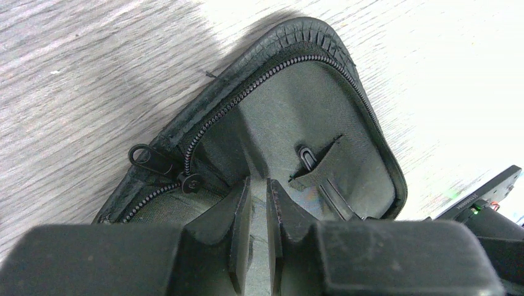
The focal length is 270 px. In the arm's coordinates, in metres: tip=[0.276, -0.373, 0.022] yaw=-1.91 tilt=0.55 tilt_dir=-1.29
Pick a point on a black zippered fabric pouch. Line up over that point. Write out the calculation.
Black zippered fabric pouch: at (278, 123)
Where the gripper would land: (255, 180)
Gap right in the picture ≈ 0.014 m
Gap up in the picture ≈ 0.033 m
Picture right, in the arm's axes = (cos(yaw), sin(yaw)) = (cos(-1.91), sin(-1.91)) = (-0.333, -0.943)
Picture up, in the arm's axes = (-sin(yaw), cos(yaw)) = (0.943, -0.333)
Move = gap right * picture right + gap up * picture up = 0.014 * (-0.333, -0.943) + 0.033 * (0.943, -0.333) = (0.026, -0.024) m
Target = tip + move = (0.276, -0.373) + (0.026, -0.024) = (0.302, -0.397) m
Distance to move = sqrt(0.026^2 + (-0.024)^2) = 0.035 m
Lined up already (within 0.02 m)? 0.035 >= 0.02, so no
